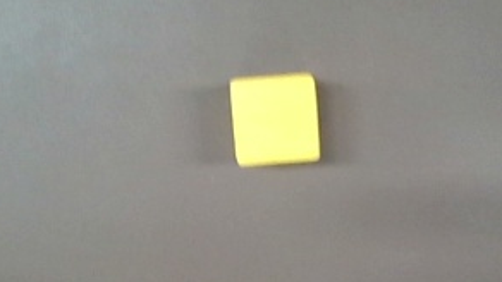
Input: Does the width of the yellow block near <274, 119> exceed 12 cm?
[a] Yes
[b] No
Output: b
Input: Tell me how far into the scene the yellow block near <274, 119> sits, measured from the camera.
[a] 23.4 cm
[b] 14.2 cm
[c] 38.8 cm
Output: c
